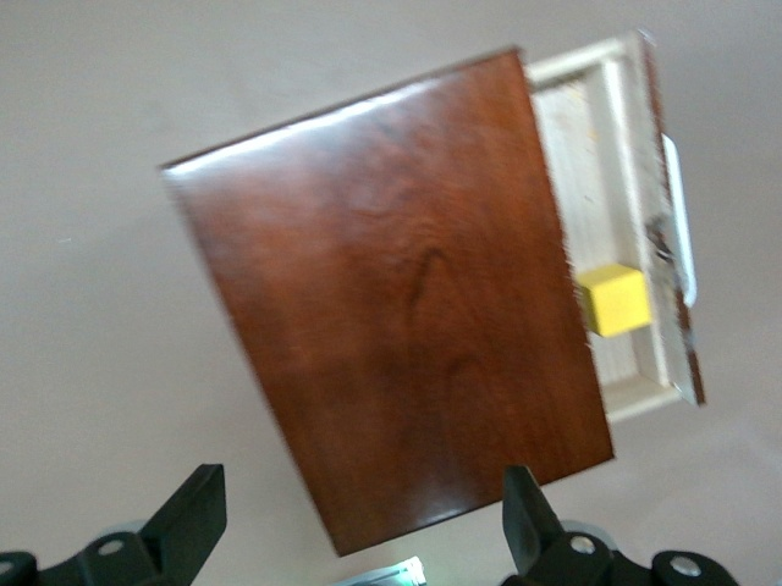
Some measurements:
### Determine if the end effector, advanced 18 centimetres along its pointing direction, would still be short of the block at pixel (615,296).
yep

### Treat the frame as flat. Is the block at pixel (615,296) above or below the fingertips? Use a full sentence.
The block at pixel (615,296) appears above the fingertips in the frame.

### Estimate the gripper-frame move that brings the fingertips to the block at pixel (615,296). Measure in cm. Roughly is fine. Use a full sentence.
Move the gripper 21 centimetres right, 4 centimetres up and 26 centimetres forward.

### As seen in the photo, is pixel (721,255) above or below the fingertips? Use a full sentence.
In the photo, pixel (721,255) is above the fingertips.

